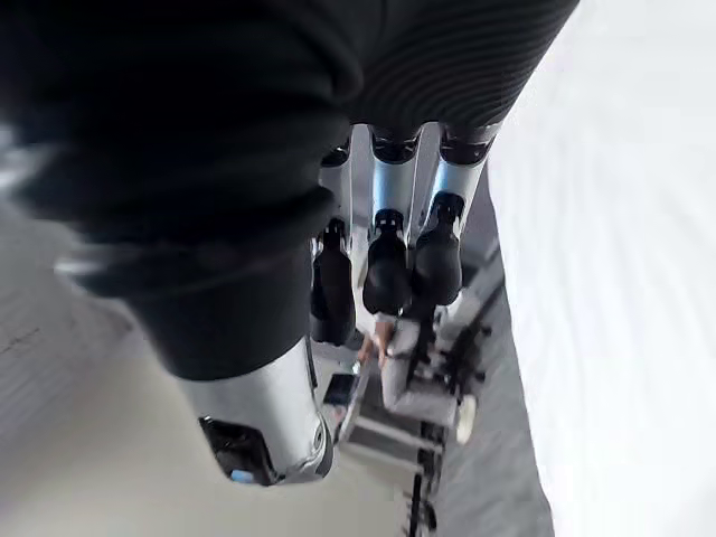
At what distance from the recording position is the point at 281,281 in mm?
64

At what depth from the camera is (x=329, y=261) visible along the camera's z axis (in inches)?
5.15

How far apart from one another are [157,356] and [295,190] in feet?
0.154

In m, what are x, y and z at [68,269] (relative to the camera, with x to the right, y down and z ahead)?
(-0.051, -0.002, 0.061)

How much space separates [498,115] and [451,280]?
0.059 meters

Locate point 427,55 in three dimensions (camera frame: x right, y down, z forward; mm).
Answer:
(17, -50, 74)

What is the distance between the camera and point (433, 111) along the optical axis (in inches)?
3.59

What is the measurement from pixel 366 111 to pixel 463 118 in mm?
29

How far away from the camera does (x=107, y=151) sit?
4.6cm

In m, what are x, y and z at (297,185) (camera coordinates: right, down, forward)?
(-0.009, -0.017, 0.060)

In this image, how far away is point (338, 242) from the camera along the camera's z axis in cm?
13.3

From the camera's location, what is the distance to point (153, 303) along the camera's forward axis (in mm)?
60

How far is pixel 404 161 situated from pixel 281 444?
0.373 ft

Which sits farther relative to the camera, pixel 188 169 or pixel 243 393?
pixel 243 393

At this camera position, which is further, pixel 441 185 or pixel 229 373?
pixel 441 185

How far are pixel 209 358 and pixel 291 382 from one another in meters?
0.024

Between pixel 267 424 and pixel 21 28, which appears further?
pixel 267 424

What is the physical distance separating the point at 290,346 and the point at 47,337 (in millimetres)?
2957

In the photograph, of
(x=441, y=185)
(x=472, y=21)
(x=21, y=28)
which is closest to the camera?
(x=21, y=28)

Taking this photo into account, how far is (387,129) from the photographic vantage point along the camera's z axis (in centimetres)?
9.9

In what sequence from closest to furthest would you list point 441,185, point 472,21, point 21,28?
point 21,28 → point 472,21 → point 441,185

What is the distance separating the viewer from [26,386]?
7.072ft

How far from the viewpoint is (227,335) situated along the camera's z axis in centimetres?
6.5
